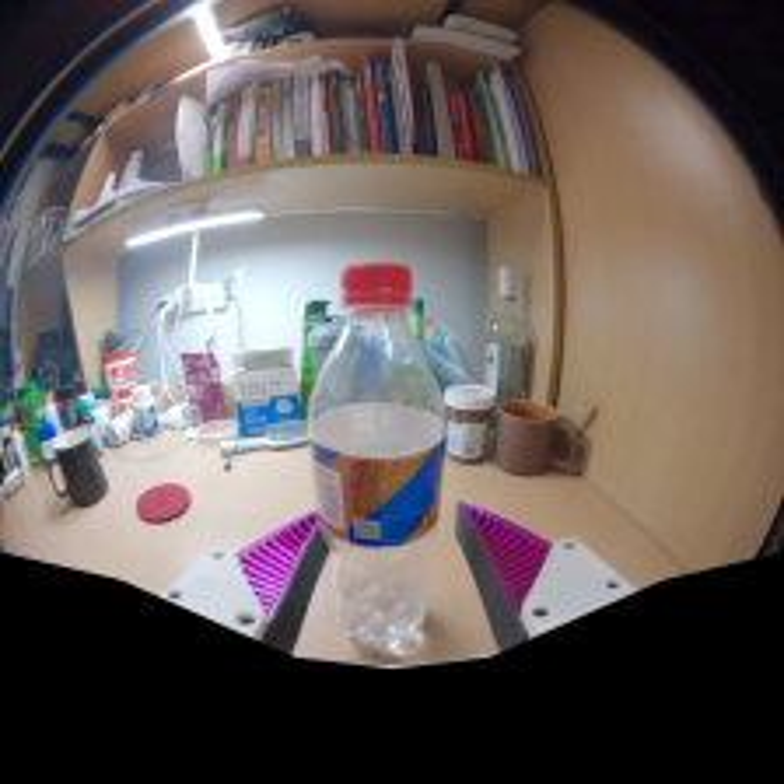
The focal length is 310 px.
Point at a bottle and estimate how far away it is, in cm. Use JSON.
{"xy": [376, 449], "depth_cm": 12.0}
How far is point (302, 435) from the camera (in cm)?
52.8
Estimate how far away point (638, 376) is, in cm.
28.7
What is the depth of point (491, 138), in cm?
37.7
